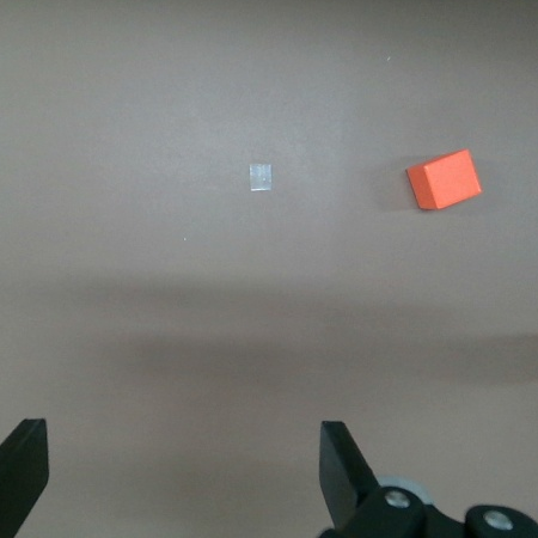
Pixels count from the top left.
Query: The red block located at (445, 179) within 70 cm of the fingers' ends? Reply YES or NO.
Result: YES
